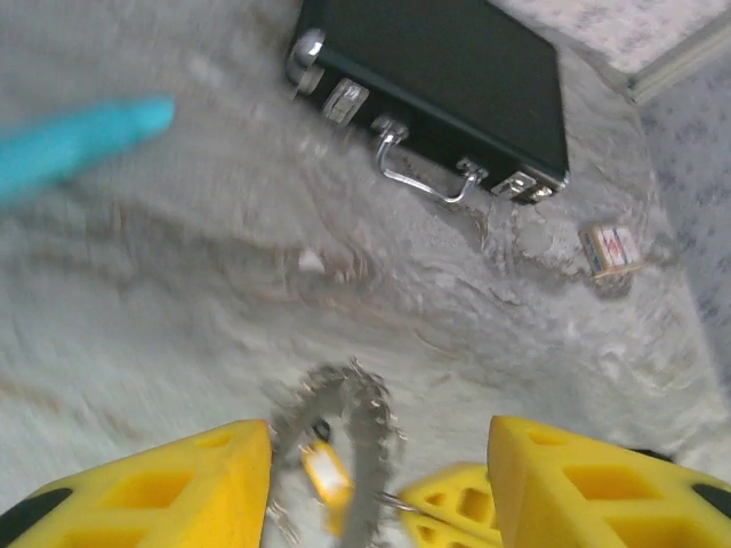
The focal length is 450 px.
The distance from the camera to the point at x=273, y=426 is 11.9 inches.
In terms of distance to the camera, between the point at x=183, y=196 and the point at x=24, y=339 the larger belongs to the point at x=183, y=196.
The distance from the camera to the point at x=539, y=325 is 18.2 inches.
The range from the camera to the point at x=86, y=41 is 12.7 inches.
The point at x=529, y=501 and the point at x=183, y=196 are 12.3 inches apart.
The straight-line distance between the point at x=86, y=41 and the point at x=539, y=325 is 18.2 inches.
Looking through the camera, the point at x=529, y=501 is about 2.8 inches away.
